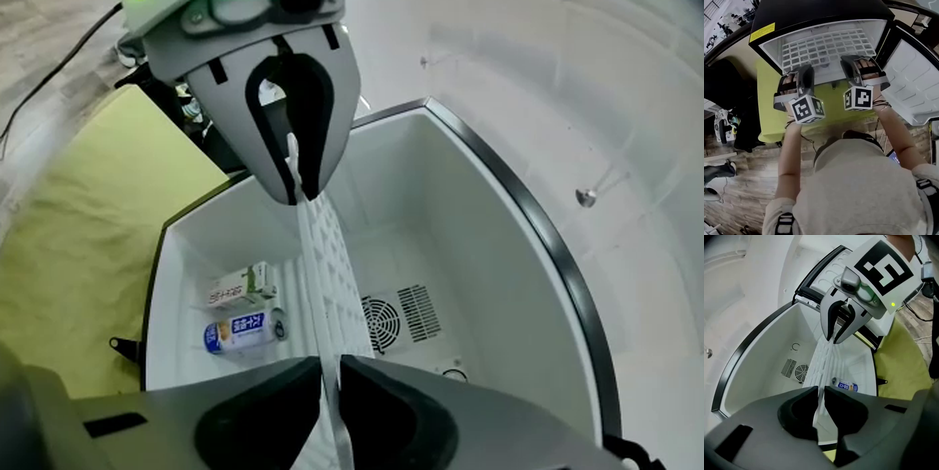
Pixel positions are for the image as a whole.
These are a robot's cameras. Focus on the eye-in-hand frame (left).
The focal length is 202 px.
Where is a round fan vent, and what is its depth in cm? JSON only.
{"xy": [392, 317], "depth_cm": 30.9}
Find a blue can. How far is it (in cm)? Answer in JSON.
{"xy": [236, 335], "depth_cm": 26.2}
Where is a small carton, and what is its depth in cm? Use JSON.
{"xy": [242, 287], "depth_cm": 29.8}
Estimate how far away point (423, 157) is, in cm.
24.0
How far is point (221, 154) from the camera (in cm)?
73.4
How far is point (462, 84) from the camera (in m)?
2.110
